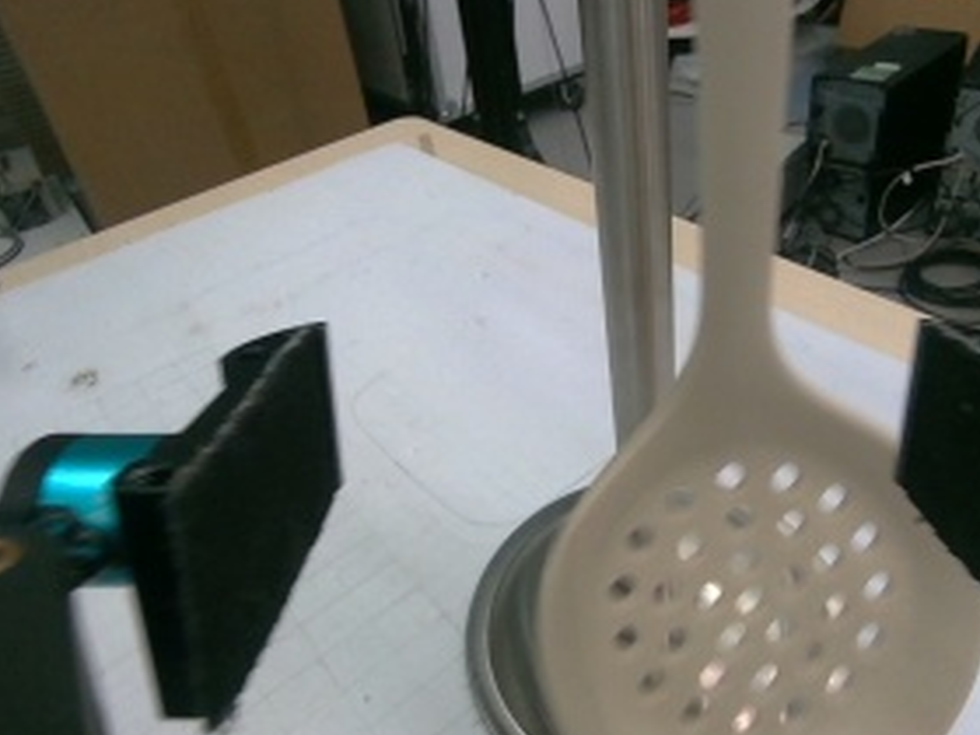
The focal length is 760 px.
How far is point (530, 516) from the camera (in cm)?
34.7
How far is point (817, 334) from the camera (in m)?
0.427
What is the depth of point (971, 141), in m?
1.517
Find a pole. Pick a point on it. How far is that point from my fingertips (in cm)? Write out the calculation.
Where the fingertips would meet: at (599, 382), depth ≈ 11.2 cm
Pole: at (624, 183), depth ≈ 17.8 cm
Ahead = object depth - fingertip depth = 17.8 - 11.2 = 6.6 cm
Right of the fingertips ≈ 1.1 cm
Down from the fingertips ≈ -4.3 cm
Total distance = √(ahead² + right² + down²) = √(6.6² + 1.1² + (-4.3)²) = 8.0 cm
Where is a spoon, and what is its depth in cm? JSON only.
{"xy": [750, 603], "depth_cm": 15.8}
